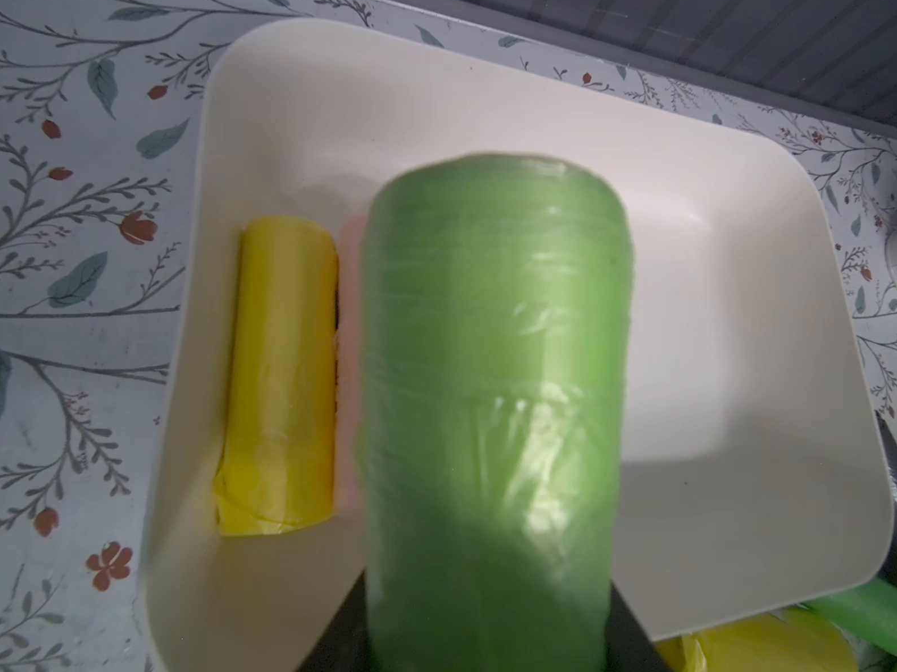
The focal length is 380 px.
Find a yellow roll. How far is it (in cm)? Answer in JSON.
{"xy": [280, 375], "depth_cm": 16.2}
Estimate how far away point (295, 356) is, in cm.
16.7
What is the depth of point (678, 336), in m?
0.289
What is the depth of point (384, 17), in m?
0.272
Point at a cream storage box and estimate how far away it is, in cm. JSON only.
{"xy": [761, 168], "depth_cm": 26.8}
